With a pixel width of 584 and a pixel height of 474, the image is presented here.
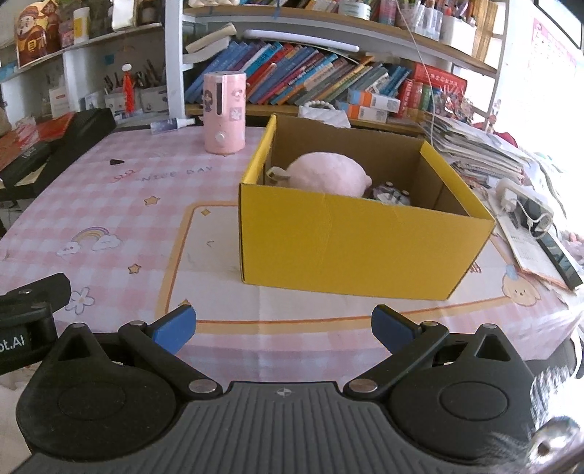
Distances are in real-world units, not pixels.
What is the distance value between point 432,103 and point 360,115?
30.1 cm

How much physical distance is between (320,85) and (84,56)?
0.816 meters

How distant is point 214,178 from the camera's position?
0.441m

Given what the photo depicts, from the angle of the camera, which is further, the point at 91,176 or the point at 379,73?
the point at 379,73

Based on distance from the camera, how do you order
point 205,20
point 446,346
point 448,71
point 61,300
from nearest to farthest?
point 446,346 → point 61,300 → point 205,20 → point 448,71

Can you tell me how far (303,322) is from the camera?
25.3 centimetres

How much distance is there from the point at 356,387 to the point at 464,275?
262 millimetres

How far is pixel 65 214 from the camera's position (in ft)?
1.131

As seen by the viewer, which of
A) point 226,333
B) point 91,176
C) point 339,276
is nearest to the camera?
point 226,333

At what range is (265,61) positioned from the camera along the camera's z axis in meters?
0.622

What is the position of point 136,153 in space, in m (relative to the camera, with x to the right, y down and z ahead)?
(-0.321, -0.196, 0.516)

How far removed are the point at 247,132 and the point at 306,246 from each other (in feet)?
1.571

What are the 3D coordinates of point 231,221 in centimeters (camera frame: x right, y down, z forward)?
(-6.7, -2.8, 35.8)

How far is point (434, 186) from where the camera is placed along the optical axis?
0.326 metres

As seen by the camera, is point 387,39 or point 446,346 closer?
point 446,346

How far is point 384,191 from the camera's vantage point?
1.254 feet

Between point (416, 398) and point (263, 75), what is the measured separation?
30.41 inches

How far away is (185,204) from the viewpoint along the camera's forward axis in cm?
38.0

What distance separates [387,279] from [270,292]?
120 mm

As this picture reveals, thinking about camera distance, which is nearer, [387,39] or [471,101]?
[387,39]

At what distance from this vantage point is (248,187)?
0.667 feet

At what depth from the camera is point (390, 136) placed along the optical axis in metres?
0.360

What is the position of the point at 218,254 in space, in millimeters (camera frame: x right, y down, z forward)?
(-74, 14, 310)
